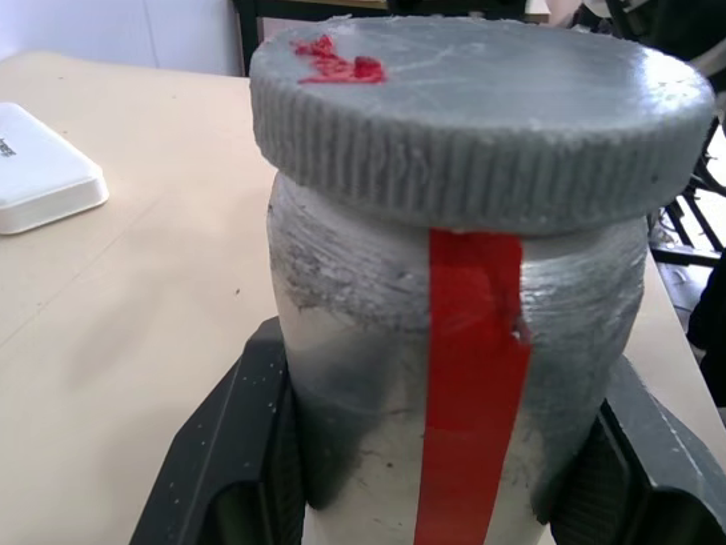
est. distance the shared jar @ column 461, row 412 to the point at column 381, row 215: 2.3cm
the point at column 103, row 235 depth: 38.2cm
spatial distance the point at column 304, row 351 to the point at column 103, row 235: 36.9cm
deeper object, the point at column 151, row 276 vs the point at column 381, row 215: the point at column 151, row 276
